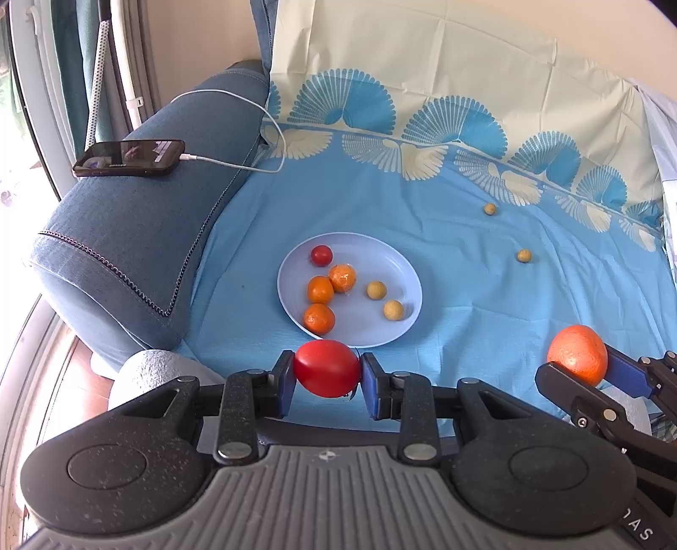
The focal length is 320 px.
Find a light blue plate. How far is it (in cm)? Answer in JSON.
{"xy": [360, 325], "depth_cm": 40.4}
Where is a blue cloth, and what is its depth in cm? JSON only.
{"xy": [492, 314], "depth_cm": 43.4}
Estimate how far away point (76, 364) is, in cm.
77.9
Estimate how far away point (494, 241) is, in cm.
54.6
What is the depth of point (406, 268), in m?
0.453
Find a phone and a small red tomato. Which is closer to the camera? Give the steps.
Phone: at (132, 157), depth ≈ 33.3 cm
Small red tomato: at (325, 365), depth ≈ 13.1 cm
Depths: 13.1 < 33.3
Closer: small red tomato
